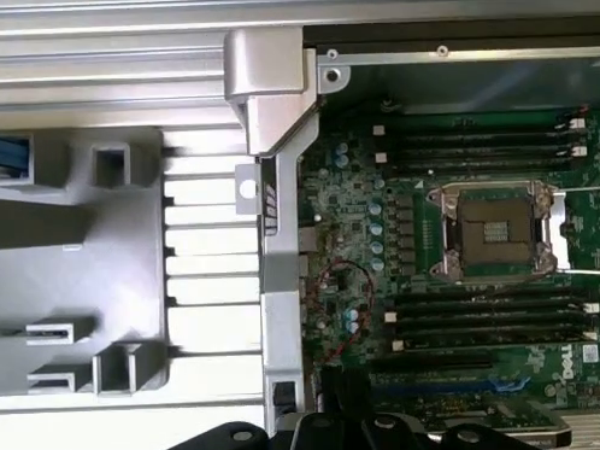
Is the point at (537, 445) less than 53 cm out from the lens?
yes
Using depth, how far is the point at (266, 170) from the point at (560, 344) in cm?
Between the point at (266, 170) and the point at (560, 344), the distance is 27.4 cm.
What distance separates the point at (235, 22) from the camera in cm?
In camera coordinates, the point at (235, 22) has a depth of 38.0 cm.
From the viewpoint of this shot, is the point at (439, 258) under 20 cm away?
no
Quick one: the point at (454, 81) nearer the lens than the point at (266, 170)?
no
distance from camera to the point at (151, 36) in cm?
The distance between the camera and the point at (151, 36) comes out to 38.1 cm.
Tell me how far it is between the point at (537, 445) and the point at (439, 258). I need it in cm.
A straight line from the point at (537, 445) to the point at (439, 258) would be 13.5 cm long.
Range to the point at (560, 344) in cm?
The z-distance from the camera to the point at (560, 344) is 35.6 cm.
